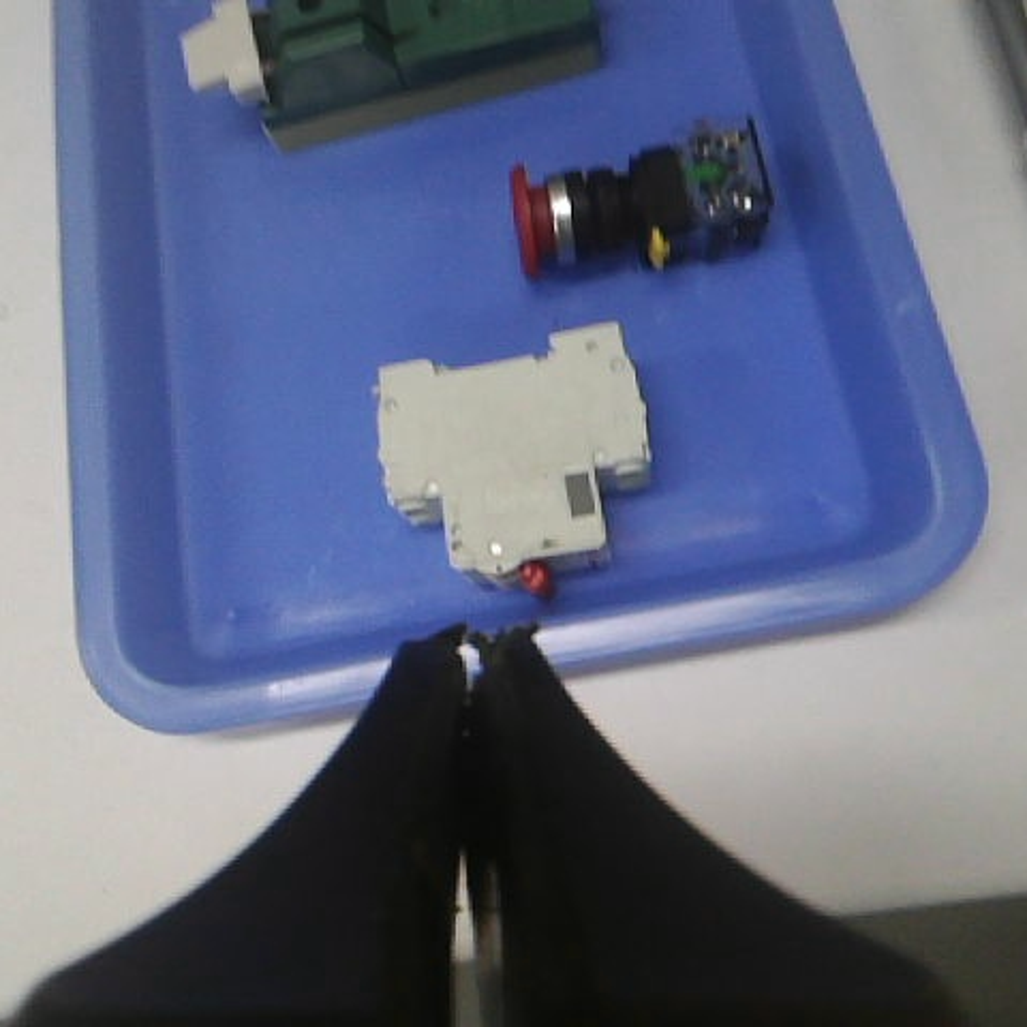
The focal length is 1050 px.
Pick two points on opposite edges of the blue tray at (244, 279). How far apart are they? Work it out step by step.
Real size ~ 26.6 cm
Edge pixels: (69, 368), (939, 331)
Size in the image = sqrt((939 - 69)**2 + (368 - 331)**2) = 871 px
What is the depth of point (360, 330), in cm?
36.0
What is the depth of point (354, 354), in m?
0.358
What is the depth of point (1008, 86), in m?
0.344
